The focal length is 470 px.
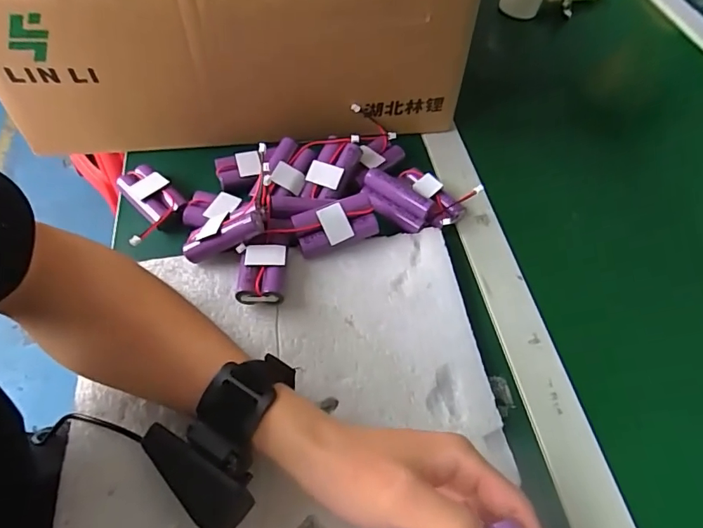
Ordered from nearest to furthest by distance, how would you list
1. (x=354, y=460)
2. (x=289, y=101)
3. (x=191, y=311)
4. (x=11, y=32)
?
(x=354, y=460) < (x=191, y=311) < (x=11, y=32) < (x=289, y=101)

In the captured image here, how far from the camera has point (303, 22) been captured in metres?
0.364

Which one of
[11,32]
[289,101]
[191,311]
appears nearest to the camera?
[191,311]

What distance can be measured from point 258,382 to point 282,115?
274 mm

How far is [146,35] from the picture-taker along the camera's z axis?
1.170 feet

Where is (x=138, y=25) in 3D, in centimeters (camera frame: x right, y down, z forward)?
(-15.8, -17.8, 34.9)

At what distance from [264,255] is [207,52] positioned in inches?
6.73

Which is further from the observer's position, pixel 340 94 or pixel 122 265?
pixel 340 94

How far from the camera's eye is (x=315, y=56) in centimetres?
39.3

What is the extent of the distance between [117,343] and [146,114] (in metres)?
0.230

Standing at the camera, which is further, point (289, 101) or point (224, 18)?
point (289, 101)

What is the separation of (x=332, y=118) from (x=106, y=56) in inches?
7.66

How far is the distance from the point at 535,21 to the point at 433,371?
598 millimetres

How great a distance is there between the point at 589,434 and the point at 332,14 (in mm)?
361

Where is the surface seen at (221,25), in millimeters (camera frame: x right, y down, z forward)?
(-99, -181, 355)

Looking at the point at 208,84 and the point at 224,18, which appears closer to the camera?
the point at 224,18

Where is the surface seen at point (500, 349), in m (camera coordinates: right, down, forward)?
(0.115, 0.066, 0.363)

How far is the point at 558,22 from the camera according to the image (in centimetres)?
68.6

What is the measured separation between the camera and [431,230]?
40.2cm

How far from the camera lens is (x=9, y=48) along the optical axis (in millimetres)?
354

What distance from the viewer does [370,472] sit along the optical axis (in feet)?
0.711

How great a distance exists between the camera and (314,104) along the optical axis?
0.437 m

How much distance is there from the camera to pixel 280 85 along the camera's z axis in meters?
0.414
